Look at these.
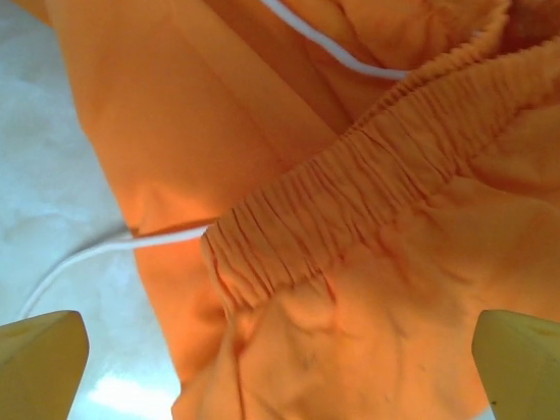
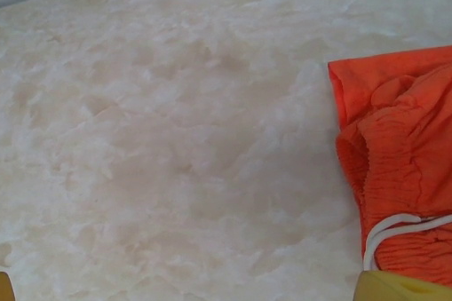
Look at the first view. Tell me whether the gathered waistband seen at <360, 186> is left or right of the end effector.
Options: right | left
right
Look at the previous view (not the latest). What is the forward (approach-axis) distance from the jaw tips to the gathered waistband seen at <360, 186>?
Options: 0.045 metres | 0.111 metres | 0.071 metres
0.071 metres
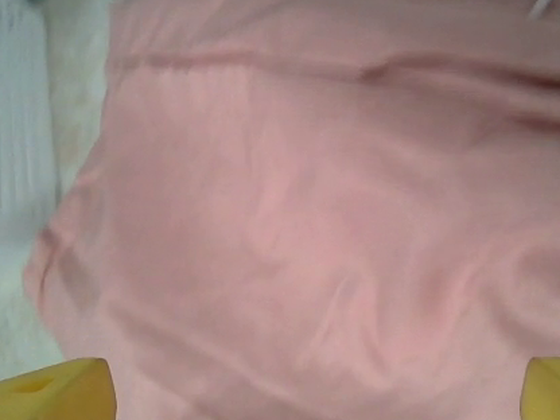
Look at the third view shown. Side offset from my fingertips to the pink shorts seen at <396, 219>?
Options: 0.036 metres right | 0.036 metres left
0.036 metres right
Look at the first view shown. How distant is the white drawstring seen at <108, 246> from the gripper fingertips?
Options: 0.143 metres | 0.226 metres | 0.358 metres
0.143 metres
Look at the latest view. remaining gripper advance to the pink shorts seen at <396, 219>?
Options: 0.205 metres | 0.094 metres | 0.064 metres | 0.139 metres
0.139 metres
